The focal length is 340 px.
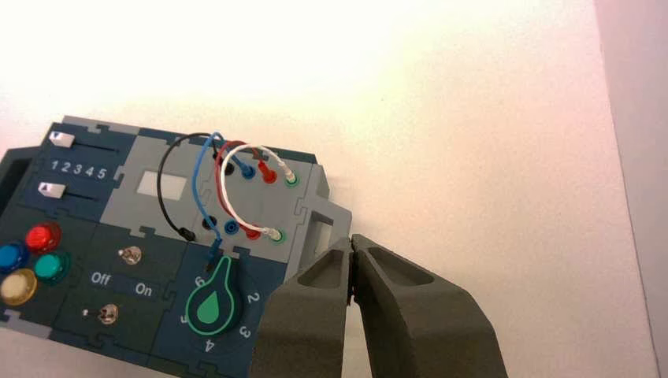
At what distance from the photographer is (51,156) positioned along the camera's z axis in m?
0.36

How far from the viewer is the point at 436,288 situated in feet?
0.28

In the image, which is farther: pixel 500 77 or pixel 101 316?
pixel 500 77

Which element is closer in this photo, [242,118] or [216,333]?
[216,333]

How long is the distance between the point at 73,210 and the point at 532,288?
1.578ft

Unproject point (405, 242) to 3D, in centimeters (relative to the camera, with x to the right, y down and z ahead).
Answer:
(8.7, 5.8, 38.0)

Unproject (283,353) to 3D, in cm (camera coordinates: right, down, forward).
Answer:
(-0.9, 3.4, 7.0)

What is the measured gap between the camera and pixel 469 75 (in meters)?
0.45

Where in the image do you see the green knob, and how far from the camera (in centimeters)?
(212, 309), 27.3 centimeters

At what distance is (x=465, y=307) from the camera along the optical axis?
7.6 centimetres

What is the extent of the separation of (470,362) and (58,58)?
697mm

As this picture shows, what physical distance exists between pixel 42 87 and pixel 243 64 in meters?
0.32

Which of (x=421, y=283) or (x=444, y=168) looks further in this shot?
(x=444, y=168)

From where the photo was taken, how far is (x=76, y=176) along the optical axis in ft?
1.15

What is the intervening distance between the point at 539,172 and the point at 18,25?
0.83 m

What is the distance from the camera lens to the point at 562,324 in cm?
33.6

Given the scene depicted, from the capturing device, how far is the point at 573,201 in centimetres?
37.6

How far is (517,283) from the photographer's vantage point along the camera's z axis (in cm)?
35.4
